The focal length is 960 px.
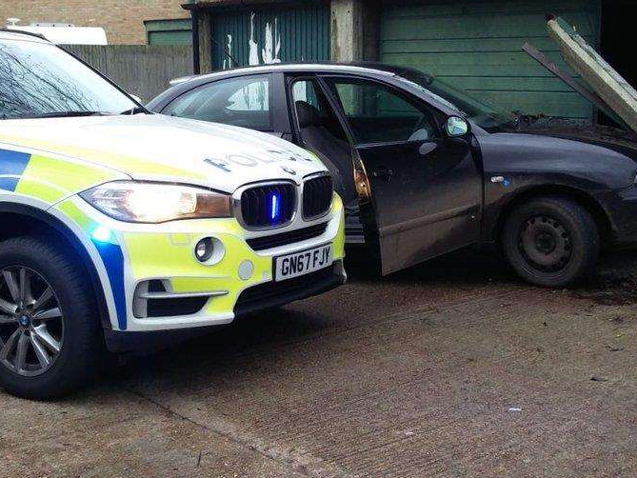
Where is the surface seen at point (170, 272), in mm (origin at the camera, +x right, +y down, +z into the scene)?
(-669, 153, 4365)

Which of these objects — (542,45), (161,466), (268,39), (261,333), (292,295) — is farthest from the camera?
(268,39)

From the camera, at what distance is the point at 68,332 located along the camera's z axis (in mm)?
4451

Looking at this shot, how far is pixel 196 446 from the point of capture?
4.10 metres

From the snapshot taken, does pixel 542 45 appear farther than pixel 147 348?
Yes

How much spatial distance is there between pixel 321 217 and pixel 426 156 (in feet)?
5.47

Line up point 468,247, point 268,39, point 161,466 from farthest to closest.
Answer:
point 268,39 → point 468,247 → point 161,466

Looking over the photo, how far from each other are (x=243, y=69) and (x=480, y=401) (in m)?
3.87

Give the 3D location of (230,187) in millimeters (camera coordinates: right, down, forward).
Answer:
(-414, -245, 4555)

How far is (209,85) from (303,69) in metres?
0.90

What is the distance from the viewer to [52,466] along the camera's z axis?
391 cm

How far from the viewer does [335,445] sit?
4075 millimetres

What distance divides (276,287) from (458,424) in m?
1.17

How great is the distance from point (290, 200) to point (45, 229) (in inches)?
48.1

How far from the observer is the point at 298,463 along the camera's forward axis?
3.89m

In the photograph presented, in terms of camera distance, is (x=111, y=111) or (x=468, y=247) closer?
(x=111, y=111)

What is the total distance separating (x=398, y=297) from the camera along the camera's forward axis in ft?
22.3

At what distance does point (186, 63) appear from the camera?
647 inches

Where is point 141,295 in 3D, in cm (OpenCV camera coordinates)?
(-80, 26, 434)

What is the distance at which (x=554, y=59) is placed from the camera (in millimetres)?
9620

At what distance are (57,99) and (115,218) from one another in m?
1.48

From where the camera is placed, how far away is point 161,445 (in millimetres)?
4125

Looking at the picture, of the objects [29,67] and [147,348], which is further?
[29,67]
